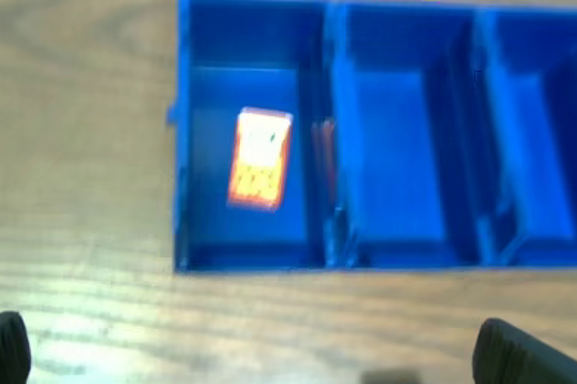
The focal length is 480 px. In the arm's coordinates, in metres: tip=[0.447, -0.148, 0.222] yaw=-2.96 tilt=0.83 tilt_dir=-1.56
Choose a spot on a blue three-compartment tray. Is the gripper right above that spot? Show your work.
Blue three-compartment tray: pixel (485, 164)
Going straight down, the gripper lands at: (198, 341)
Gap right in the image ≈ 0.172 m
Gap up in the image ≈ 0.112 m
Image right, in the arm's axes = (cos(yaw), sin(yaw)) = (cos(-2.96), sin(-2.96)) = (-0.984, -0.181)
Image up, in the arm's axes = (-sin(yaw), cos(yaw)) = (0.181, -0.984)
Move = gap right × image right + gap up × image up = 0.172 × (-0.984, -0.181) + 0.112 × (0.181, -0.984) = (-0.149, -0.141) m
Target = tip + move = (0.447, -0.148) + (-0.149, -0.141) = (0.298, -0.289) m
Length of the move = √((-0.149)² + (-0.141)²) = 0.205 m
Lined up (within 0.02 m)? 0.205 ≥ 0.02, so no
